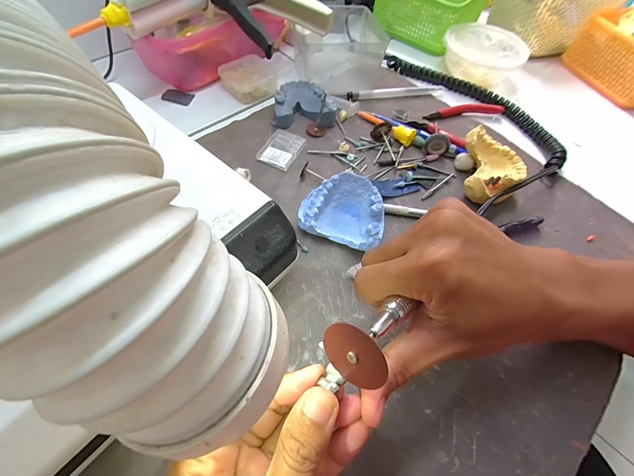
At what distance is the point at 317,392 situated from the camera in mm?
139

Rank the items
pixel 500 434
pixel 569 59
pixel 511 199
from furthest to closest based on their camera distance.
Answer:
pixel 569 59
pixel 511 199
pixel 500 434

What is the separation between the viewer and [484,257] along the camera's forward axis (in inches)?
6.18

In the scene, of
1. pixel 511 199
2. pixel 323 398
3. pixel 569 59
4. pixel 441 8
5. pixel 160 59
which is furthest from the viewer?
pixel 569 59

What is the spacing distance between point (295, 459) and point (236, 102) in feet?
1.15

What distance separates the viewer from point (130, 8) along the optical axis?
0.28m

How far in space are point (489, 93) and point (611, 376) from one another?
1.059ft

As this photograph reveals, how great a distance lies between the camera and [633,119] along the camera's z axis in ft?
1.35

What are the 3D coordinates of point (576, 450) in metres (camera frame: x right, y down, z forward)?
(0.166, 0.136, 0.200)

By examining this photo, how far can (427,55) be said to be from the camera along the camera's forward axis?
17.75 inches

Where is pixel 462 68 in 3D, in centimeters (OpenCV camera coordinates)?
(18.4, -21.5, 39.8)

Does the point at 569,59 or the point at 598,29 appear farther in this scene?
the point at 569,59

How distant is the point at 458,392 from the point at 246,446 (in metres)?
0.14

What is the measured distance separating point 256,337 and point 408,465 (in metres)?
0.16

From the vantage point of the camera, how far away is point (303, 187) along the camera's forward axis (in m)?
0.30

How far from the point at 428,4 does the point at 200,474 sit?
1.760 feet

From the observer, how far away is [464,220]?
159 mm

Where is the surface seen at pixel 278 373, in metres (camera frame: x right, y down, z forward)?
(-0.013, 0.044, 0.103)

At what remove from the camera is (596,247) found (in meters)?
0.29

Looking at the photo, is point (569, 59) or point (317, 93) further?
point (569, 59)

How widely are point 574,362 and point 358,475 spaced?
17.5 centimetres

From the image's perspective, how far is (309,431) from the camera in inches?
5.29

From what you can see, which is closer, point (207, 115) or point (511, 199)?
point (511, 199)
